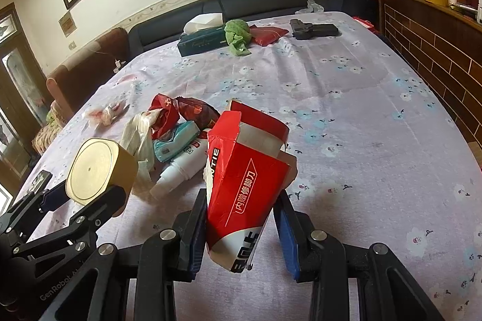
Q1. From this vantage point, how far off is the white bag (centimeters)? Round it.
A1. Approximately 25 centimeters.

Q2. Which of these two is further from the camera: the opened red carton, the white bottle?
A2. The white bottle.

Q3. How long does the teal pack measure from end to end (centimeters)? Round it.
A3. Approximately 6 centimeters.

